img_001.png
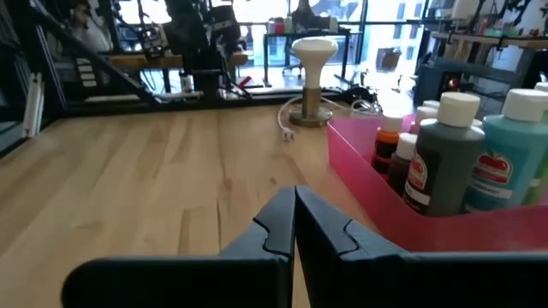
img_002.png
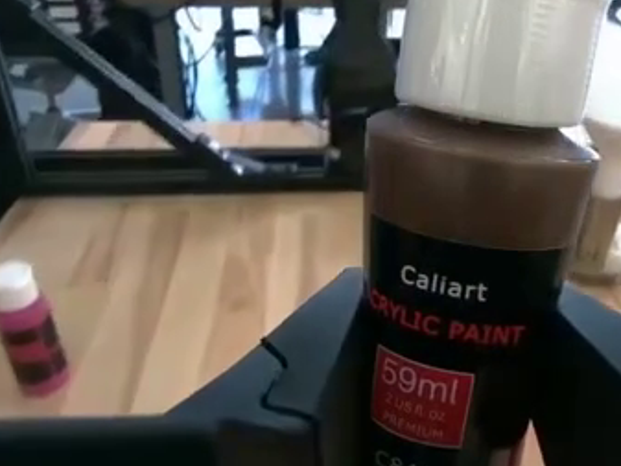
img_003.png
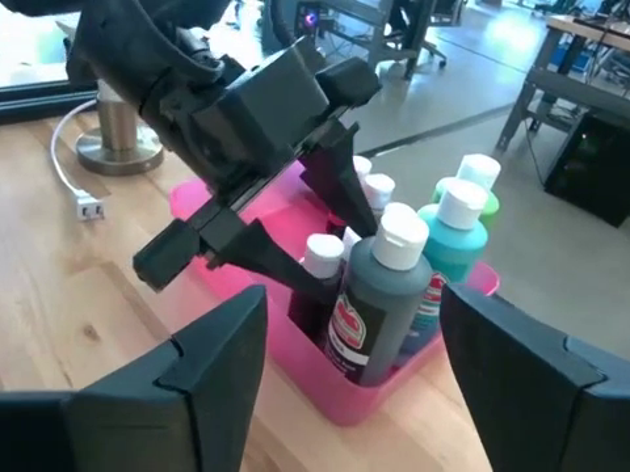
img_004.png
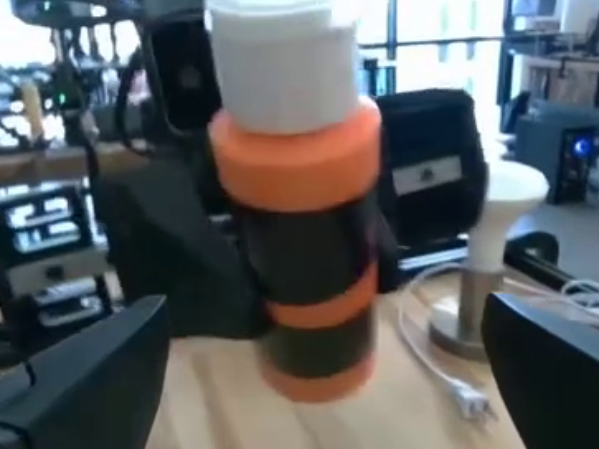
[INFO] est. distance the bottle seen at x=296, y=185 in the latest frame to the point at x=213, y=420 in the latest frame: 383mm
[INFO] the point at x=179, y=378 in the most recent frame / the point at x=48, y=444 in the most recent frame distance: 462mm
